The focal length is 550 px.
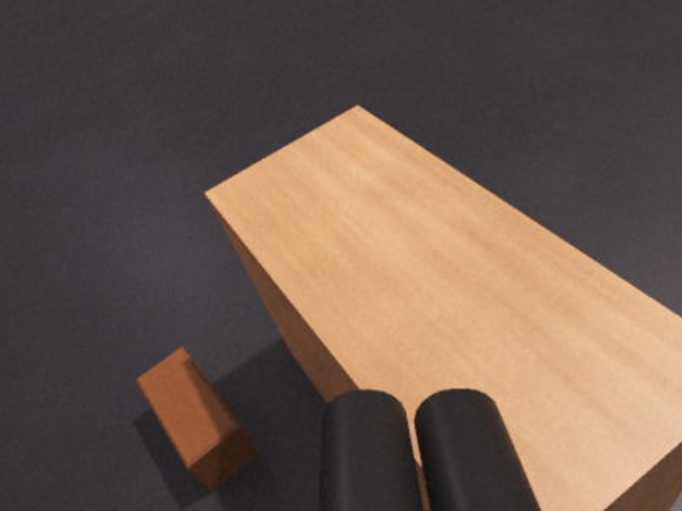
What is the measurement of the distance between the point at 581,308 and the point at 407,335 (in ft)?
0.110

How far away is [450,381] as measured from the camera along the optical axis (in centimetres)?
10.1

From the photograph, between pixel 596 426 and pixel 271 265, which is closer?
pixel 596 426

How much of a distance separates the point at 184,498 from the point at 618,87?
0.904 ft

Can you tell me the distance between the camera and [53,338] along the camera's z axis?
9.97 inches

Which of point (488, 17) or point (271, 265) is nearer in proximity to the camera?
point (271, 265)

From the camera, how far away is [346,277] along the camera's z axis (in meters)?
0.124

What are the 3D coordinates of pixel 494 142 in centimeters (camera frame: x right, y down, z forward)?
(7.7, -5.6, 27.6)

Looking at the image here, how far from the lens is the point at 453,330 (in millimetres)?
108

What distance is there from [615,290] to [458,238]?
34mm

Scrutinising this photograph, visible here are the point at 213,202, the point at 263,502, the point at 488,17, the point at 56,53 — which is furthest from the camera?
the point at 56,53

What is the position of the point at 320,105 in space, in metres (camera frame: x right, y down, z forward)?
(-0.012, -0.091, 0.335)

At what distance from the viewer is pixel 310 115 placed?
1.082 feet

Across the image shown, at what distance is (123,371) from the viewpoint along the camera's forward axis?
23.1cm

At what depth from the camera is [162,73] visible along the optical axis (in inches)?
16.26

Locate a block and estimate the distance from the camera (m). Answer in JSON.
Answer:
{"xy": [477, 319], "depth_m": 0.109}

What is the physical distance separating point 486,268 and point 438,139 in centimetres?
18.3

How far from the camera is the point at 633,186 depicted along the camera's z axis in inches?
9.31
